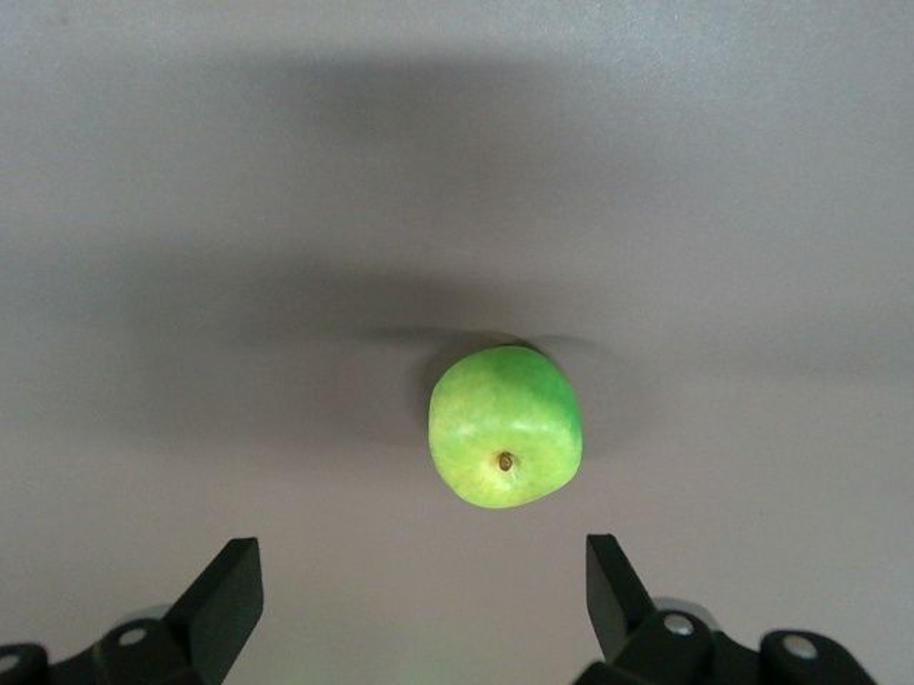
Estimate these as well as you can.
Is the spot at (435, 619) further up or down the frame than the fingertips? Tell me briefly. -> In the frame, the spot at (435, 619) appears further down.
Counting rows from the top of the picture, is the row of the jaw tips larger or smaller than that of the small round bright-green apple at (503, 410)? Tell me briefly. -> The row number is larger for the jaw tips.
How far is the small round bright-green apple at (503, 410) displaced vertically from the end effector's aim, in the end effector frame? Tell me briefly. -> 1.8 centimetres up relative to the gripper axis.
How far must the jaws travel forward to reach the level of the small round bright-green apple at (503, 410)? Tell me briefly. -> 9.9 centimetres forward.
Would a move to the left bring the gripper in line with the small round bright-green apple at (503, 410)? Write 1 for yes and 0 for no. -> 0
